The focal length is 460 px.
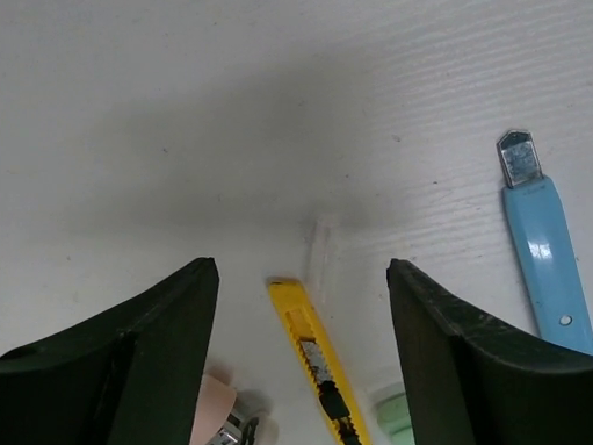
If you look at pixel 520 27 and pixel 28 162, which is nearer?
pixel 520 27

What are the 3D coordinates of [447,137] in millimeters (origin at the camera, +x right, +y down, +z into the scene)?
(50, -28, 149)

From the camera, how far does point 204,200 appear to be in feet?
0.549

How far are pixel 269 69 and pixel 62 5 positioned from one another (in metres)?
0.067

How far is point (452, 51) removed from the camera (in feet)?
0.451

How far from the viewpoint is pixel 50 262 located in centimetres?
18.6

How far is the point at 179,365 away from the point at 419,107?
0.346 ft

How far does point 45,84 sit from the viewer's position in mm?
155

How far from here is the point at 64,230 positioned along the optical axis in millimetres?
179

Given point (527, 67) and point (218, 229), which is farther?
point (218, 229)

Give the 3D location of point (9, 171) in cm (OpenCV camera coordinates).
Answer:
(-10.5, -1.9, 17.0)

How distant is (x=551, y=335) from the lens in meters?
0.169

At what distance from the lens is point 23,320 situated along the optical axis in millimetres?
200

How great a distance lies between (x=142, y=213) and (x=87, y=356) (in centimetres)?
10.4

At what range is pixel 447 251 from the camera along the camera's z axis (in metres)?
0.167

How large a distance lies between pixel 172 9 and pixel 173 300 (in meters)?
0.090

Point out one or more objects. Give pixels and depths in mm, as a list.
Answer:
- blue cutter [546,264]: 157 mm

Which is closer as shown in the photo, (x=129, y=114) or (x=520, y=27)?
(x=520, y=27)
